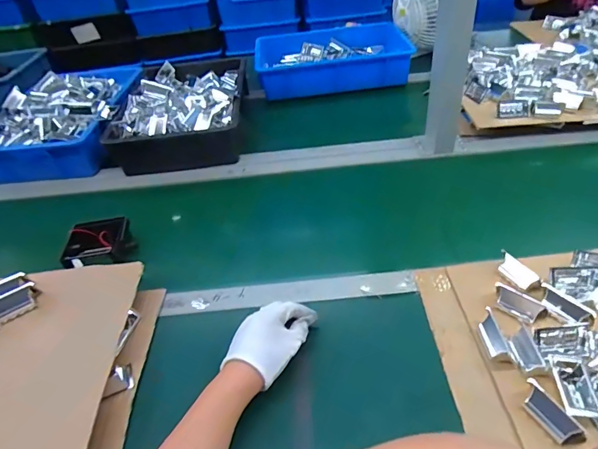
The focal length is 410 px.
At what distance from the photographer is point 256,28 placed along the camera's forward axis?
1.422 meters

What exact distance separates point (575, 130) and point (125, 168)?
3.096 feet

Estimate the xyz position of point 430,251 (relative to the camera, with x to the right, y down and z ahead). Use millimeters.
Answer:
(292, 60, 898)

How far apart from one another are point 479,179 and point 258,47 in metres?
0.736

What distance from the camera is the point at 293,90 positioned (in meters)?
1.107

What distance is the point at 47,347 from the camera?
0.517 m

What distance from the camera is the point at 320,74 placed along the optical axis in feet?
3.520

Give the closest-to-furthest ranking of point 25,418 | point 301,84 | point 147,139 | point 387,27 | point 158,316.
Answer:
point 25,418, point 158,316, point 147,139, point 301,84, point 387,27

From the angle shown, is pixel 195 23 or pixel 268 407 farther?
pixel 195 23

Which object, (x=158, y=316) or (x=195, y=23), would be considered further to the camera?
(x=195, y=23)

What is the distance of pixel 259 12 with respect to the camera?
4.537ft

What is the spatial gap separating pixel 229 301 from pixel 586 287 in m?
0.486

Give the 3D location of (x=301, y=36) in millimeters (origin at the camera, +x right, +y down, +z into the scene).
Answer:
(9, -558, 1223)

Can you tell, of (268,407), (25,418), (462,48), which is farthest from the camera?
(462,48)

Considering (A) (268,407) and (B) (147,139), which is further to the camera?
(B) (147,139)

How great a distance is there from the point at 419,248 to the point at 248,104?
58.2 cm

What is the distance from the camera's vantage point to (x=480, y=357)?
0.478m

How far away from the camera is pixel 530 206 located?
0.816m

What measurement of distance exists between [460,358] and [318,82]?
817 millimetres

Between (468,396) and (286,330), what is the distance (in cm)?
21.6

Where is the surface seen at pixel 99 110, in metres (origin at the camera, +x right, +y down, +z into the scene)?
(-0.447, -0.256, 0.943)

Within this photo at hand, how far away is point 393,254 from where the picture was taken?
0.963 m

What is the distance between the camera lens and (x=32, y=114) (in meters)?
0.934
